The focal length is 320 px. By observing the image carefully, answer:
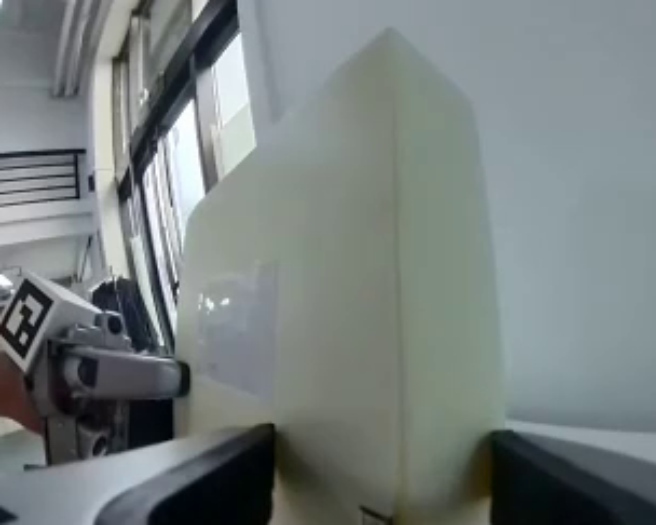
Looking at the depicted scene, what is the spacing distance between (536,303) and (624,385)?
206 mm

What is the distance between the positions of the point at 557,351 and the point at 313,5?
1003 millimetres

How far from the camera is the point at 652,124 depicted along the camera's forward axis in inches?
12.27

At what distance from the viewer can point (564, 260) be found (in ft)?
1.44

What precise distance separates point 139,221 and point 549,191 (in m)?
3.35

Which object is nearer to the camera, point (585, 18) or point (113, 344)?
point (113, 344)

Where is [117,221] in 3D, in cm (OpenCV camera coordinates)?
(-244.7, -47.3, 352.7)

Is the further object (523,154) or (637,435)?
(523,154)

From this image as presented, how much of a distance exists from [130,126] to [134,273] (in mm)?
1593

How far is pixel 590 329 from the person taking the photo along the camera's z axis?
0.42 m

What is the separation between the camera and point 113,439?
0.24m

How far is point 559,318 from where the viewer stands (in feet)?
1.48

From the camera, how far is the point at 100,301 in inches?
104.89

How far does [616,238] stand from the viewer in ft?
1.23

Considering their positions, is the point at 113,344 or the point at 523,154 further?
the point at 523,154

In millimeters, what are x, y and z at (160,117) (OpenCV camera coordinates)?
(-1297, -1092, 2297)

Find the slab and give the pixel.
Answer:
(365, 364)

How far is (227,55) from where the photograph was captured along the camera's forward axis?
1.73 m
